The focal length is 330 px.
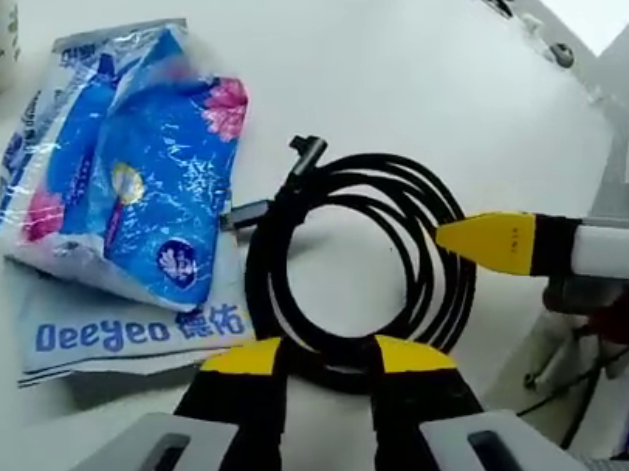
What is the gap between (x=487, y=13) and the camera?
2.576 feet

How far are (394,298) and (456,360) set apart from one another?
0.06 meters

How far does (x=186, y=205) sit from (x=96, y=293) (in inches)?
2.33

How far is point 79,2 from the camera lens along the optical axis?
0.617 feet

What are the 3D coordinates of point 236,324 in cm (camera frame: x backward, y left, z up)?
(-13.4, 3.3, -3.8)

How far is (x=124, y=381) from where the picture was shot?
4.47 inches

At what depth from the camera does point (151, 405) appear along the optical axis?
0.374 ft

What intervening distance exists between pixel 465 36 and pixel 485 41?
11.2 cm

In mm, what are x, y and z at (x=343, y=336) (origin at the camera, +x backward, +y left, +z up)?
(-151, -13, -49)

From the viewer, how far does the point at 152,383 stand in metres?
0.12

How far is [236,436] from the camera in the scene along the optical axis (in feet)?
0.20

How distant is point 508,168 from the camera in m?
0.30

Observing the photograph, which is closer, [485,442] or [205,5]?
[485,442]

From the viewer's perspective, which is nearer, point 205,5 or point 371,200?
point 371,200

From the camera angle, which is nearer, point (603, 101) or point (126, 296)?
point (126, 296)

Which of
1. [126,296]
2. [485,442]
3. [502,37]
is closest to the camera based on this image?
[485,442]

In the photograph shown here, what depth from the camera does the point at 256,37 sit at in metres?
0.24

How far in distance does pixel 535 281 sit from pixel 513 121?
10.00 inches

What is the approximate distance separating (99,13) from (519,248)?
35.0 cm

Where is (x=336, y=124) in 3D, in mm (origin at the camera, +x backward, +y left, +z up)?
(-228, -16, 80)

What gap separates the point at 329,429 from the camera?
136 millimetres

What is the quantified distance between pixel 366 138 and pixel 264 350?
0.589 ft

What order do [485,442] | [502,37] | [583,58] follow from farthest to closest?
[583,58] → [502,37] → [485,442]
